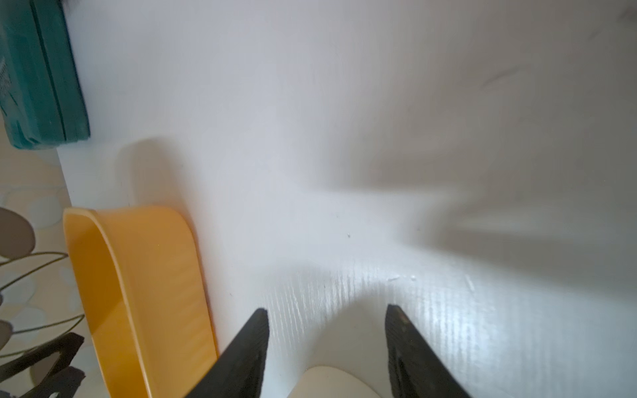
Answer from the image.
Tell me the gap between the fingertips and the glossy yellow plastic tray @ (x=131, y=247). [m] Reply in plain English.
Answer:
The Euclidean distance from the gripper fingertips to the glossy yellow plastic tray @ (x=131, y=247) is 0.181 metres.
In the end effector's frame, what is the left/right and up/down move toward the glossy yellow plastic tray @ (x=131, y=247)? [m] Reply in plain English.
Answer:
In the gripper's own frame, pointing the fingers straight at the glossy yellow plastic tray @ (x=131, y=247) calls for a shift of 0.159 metres left and 0.030 metres down.
